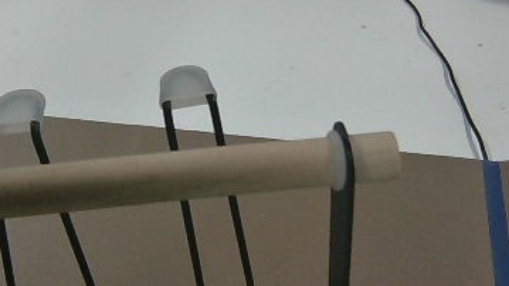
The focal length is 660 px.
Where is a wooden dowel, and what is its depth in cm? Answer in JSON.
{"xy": [47, 190], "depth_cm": 18.0}
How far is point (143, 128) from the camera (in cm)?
46.6
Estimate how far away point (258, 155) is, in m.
0.181
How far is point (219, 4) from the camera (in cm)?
79.6
